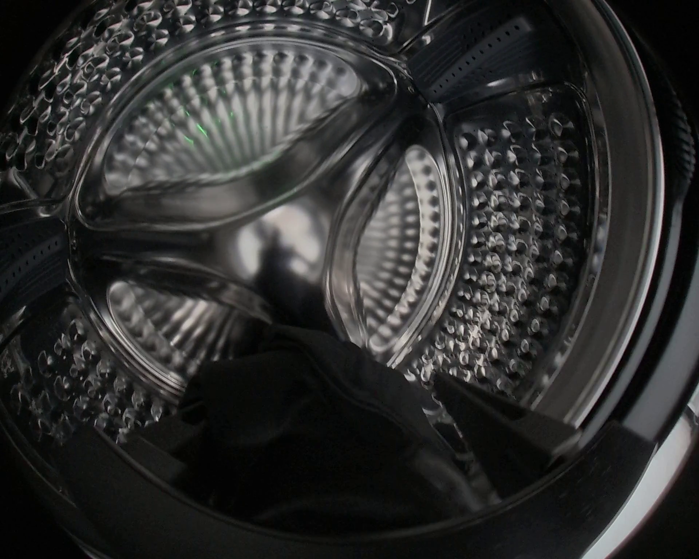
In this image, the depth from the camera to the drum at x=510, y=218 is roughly 188 mm.
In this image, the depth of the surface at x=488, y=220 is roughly 219 mm.
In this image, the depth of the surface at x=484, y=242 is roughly 232 mm.
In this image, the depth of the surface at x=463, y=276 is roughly 264 mm.
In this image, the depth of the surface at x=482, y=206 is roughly 220 mm.
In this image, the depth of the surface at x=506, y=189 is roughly 179 mm.
